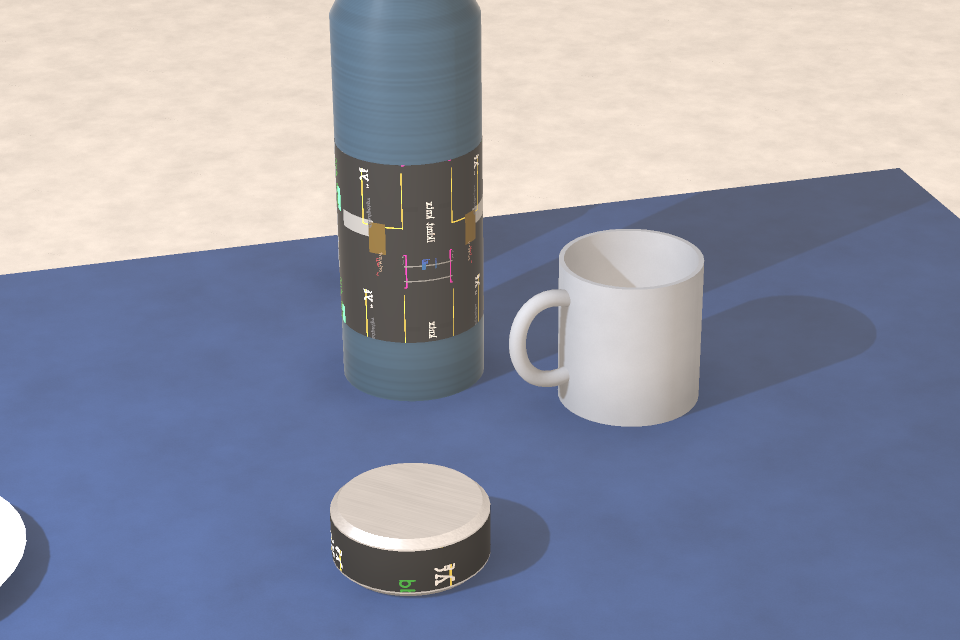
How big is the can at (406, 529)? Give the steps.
Actual size ≈ 8.3 cm
Endpoints: (331, 529), (490, 529)
Apparent size = 490 - 331 = 159 px
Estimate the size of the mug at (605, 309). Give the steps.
Actual size ≈ 12.1 cm
Endpoints: (601, 423), (609, 230)
Apparent size = √((609 - 601)² + (423 - 230)²) = 193 px
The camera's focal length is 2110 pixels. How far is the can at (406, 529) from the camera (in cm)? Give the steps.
Distance from the camera = focal length · actual size / apparent size = 2110 · 8.3 / 159 = 110.1 cm
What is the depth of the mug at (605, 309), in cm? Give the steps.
Distance from the camera = focal length · actual size / apparent size = 2110 · 12.1 / 193 = 132.3 cm
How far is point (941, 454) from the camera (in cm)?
122.5
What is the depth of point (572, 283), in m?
1.24
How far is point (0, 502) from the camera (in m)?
1.16
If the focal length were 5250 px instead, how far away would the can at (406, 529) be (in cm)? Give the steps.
Distance from the camera = focal length · actual size / apparent size = 5250 · 8.3 / 159 = 274.1 cm
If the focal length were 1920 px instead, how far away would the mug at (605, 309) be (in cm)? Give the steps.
Distance from the camera = focal length · actual size / apparent size = 1920 · 12.1 / 193 = 120.4 cm
